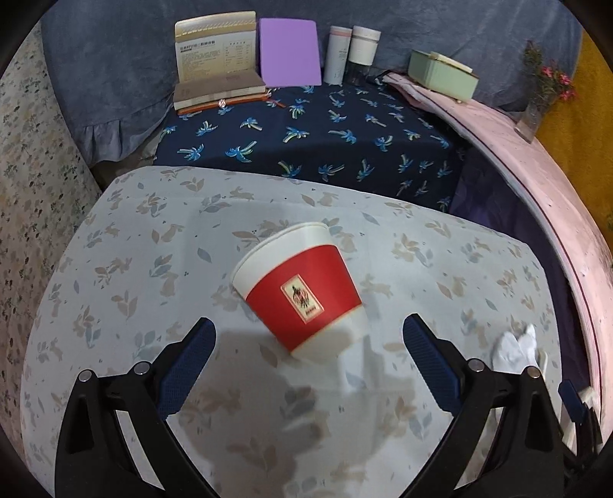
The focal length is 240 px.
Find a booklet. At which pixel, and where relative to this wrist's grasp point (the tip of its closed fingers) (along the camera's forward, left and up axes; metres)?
[215,57], offset (0.282, 0.232, 0.516)

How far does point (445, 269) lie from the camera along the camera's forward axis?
206mm

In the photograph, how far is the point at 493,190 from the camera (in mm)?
466

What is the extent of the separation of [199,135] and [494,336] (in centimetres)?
50.7

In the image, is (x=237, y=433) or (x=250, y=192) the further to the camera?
(x=250, y=192)

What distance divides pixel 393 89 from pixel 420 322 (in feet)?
2.518

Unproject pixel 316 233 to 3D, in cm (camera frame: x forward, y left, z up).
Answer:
(16.4, -0.6, 1.1)

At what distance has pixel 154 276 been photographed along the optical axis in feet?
0.585

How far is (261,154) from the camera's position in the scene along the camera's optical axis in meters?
0.336

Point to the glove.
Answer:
(515,346)

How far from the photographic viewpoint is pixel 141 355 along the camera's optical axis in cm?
13.8

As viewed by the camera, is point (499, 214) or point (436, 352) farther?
point (499, 214)

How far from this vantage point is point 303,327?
0.137 meters

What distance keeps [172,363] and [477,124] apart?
646 millimetres

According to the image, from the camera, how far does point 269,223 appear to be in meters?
0.220

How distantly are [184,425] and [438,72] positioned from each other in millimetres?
812

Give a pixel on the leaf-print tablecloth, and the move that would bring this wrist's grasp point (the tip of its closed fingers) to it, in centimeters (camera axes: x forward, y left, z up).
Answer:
[153, 261], offset (5.6, 14.4, 2.3)

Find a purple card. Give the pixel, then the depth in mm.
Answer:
(289, 53), 465 mm

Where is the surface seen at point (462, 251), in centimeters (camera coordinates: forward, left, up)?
(22.1, -17.2, -0.3)

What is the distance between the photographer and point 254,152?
33.3cm

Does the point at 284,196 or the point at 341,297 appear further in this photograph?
the point at 284,196
